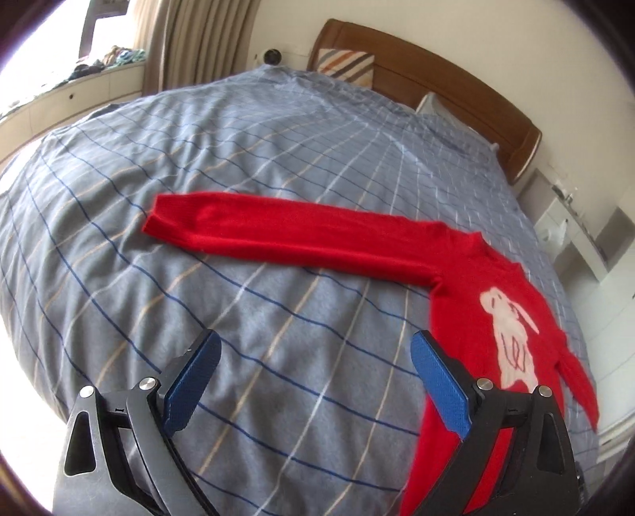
Operator: Which of point (237,115) and point (209,150) is the camera farther from? Answer in a sentence.
Robot: My answer is point (237,115).
Operator: How far away does point (288,174) sit from the point where this was shot? Answer in a sentence.
Robot: It's about 330 mm away.
Operator: How distant is point (349,407) from point (288,174)? Tell me briefly.
Robot: Around 295 mm.
